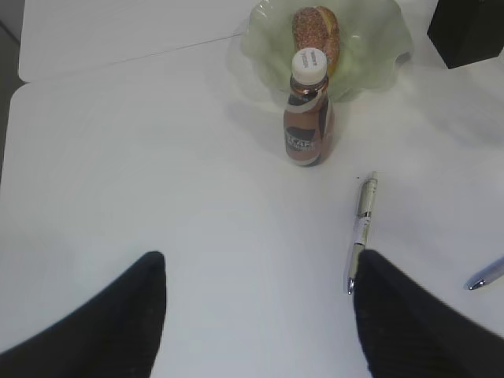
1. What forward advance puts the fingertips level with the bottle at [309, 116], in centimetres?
Approx. 29.1 centimetres
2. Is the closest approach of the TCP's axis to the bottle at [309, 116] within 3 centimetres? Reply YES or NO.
NO
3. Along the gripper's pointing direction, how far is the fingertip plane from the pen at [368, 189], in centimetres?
Approx. 31.9 centimetres
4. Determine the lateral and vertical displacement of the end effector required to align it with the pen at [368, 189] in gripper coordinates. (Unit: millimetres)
Right by 131 millimetres, down by 105 millimetres
